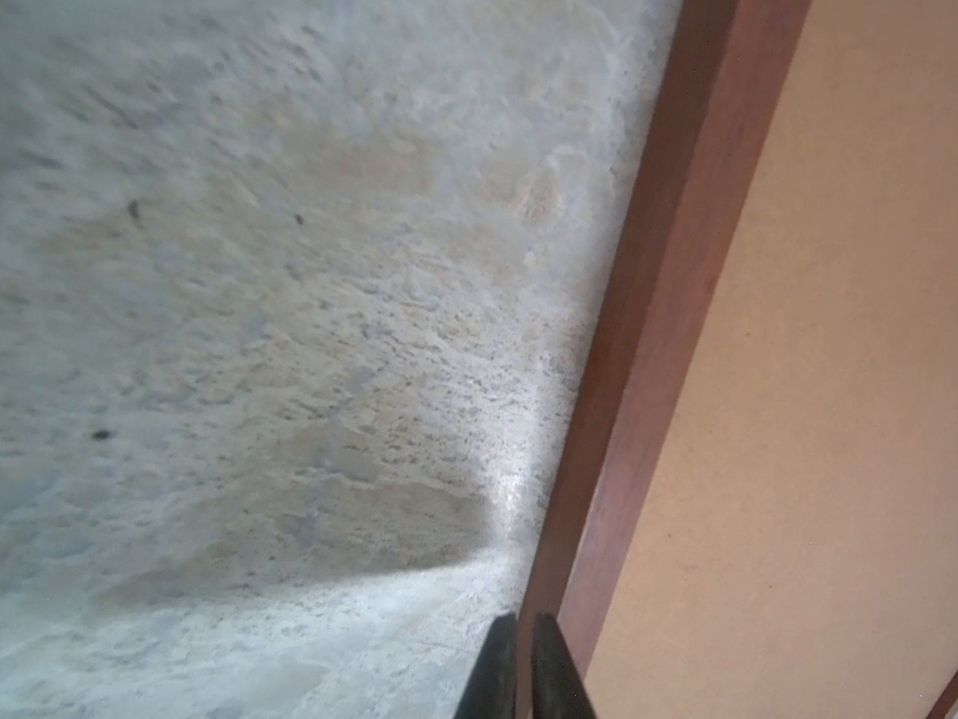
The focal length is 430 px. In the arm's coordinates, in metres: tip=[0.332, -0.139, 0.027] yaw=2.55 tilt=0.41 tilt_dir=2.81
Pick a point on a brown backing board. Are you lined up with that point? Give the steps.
Brown backing board: at (743, 10)
Spot straight below the gripper: (495, 575)
Gap right in the picture ≈ 0.040 m
Gap up in the picture ≈ 0.110 m
Picture right, in the arm's axes = (cos(yaw), sin(yaw)) = (cos(2.55), sin(2.55)) = (-0.830, 0.558)
Picture up, in the arm's axes = (-sin(yaw), cos(yaw)) = (-0.558, -0.830)
Move = gap right · picture right + gap up · picture up = 0.040 · (-0.830, 0.558) + 0.110 · (-0.558, -0.830) = (-0.095, -0.069) m
Goal = tip + move = (0.332, -0.139) + (-0.095, -0.069) = (0.237, -0.208) m
Length of the move = √((-0.095)² + (-0.069)²) = 0.117 m
Lined up (within 0.02 m)? 0.117 ≥ 0.02, so no
